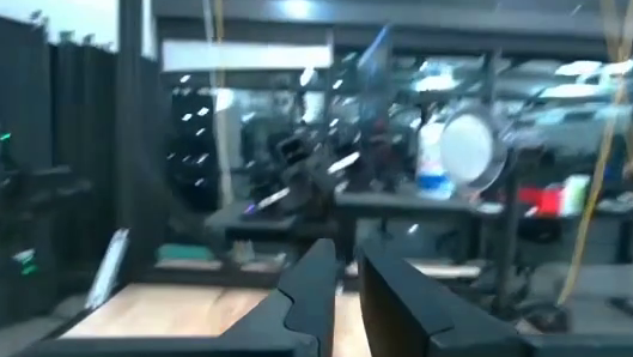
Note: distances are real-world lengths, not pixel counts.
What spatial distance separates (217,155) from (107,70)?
1.309 metres

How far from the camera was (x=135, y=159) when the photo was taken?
723 mm

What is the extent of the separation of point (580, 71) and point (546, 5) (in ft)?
2.413

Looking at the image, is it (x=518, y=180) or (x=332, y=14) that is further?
(x=332, y=14)

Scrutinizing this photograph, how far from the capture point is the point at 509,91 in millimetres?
3796

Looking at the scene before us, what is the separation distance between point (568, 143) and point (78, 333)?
4.202 metres

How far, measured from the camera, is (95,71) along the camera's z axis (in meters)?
2.359

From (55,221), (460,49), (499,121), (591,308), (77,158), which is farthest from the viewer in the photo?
(460,49)

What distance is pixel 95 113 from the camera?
7.743ft

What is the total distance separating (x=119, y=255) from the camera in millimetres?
704

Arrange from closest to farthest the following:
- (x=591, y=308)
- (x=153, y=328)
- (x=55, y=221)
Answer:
(x=153, y=328), (x=55, y=221), (x=591, y=308)

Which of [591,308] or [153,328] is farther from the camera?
[591,308]

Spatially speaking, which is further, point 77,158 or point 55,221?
point 77,158

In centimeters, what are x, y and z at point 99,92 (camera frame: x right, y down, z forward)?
(-134.6, -53.0, 239.1)

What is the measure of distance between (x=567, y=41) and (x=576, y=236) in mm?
1816

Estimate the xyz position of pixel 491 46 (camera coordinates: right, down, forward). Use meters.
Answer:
(1.620, -1.225, 3.609)

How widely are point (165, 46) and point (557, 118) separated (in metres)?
3.734

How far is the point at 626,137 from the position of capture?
3705mm

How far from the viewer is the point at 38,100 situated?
203.7cm

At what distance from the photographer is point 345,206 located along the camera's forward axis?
3.547 ft

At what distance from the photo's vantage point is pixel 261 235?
1072mm

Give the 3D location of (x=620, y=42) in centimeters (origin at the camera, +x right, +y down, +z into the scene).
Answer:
(286.6, -127.9, 365.9)

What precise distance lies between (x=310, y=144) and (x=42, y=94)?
6.763 ft
